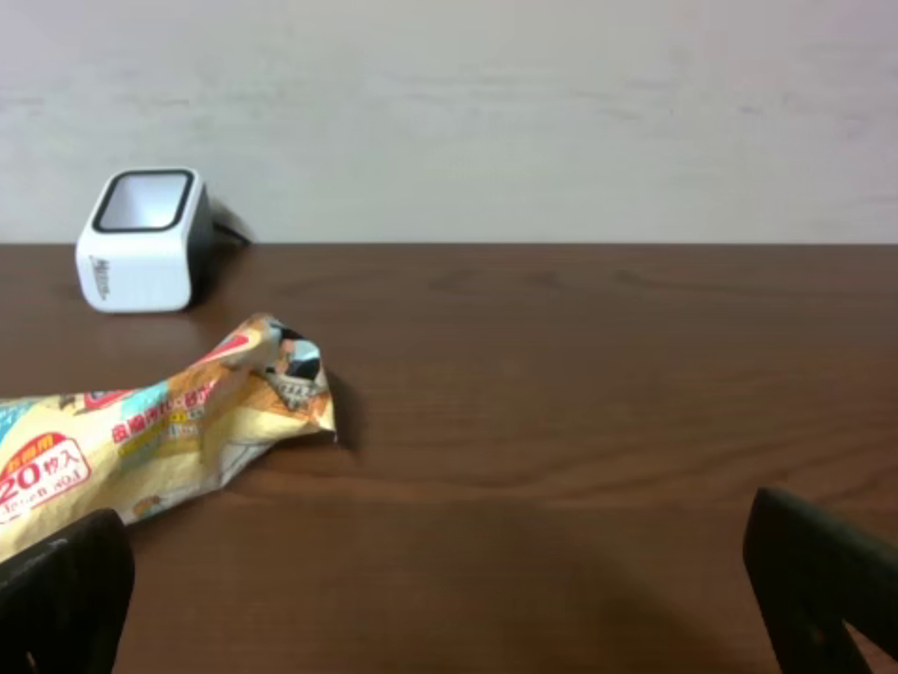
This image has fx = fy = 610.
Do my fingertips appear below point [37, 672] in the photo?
no
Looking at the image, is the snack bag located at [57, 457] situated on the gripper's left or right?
left
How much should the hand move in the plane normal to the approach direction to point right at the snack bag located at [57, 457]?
left: 15.4 cm / down: 8.1 cm
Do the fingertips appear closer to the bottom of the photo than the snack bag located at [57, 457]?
yes
